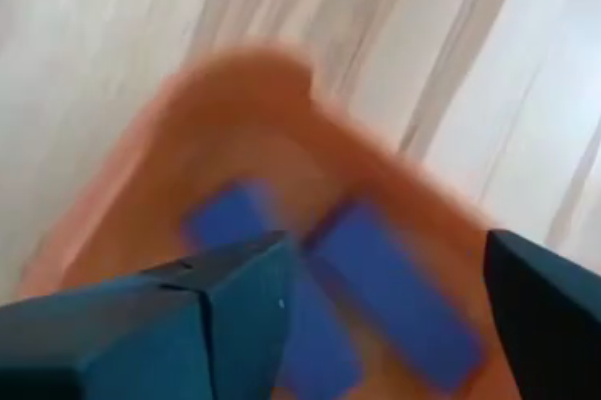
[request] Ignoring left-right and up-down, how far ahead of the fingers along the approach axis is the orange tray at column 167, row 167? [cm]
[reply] 5.3 cm
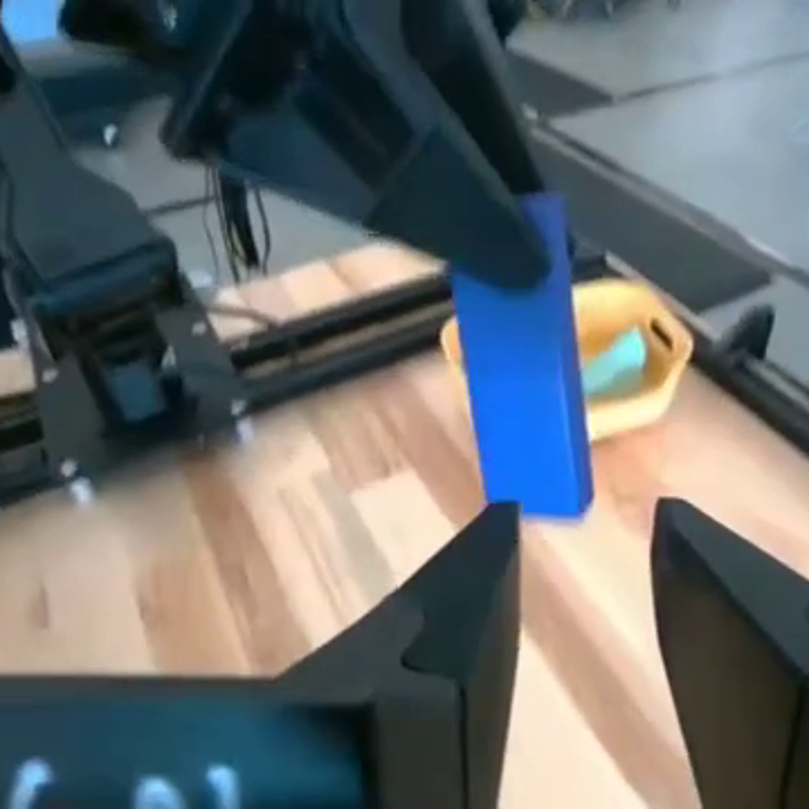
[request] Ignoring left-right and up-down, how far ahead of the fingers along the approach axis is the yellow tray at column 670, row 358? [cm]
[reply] 38.4 cm
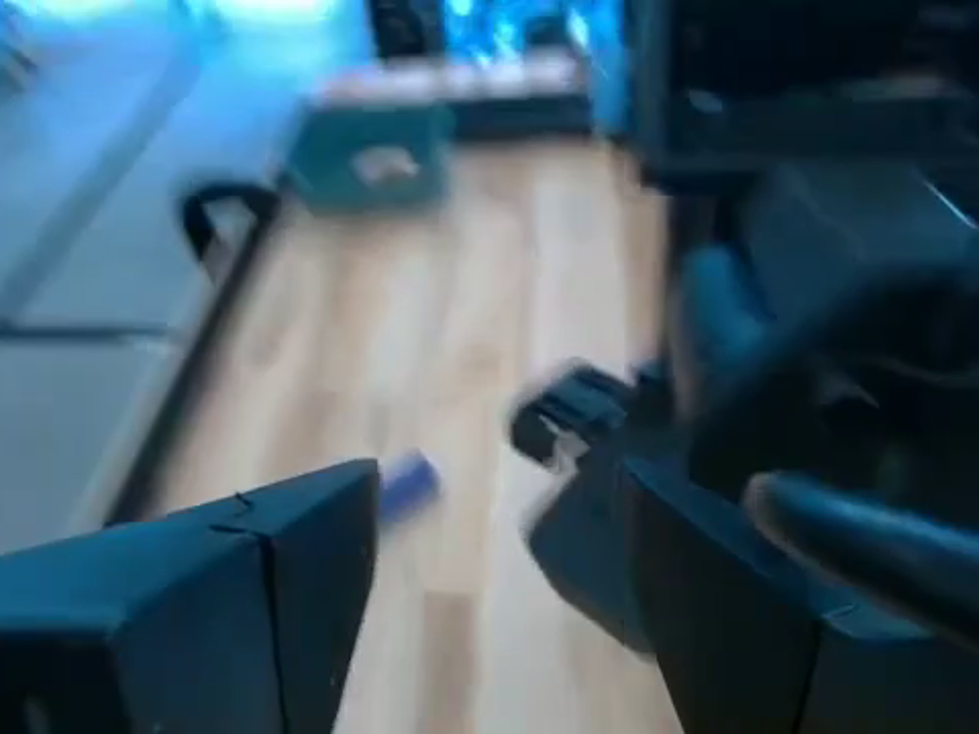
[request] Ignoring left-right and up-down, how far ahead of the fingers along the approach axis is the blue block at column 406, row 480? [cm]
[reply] 26.6 cm
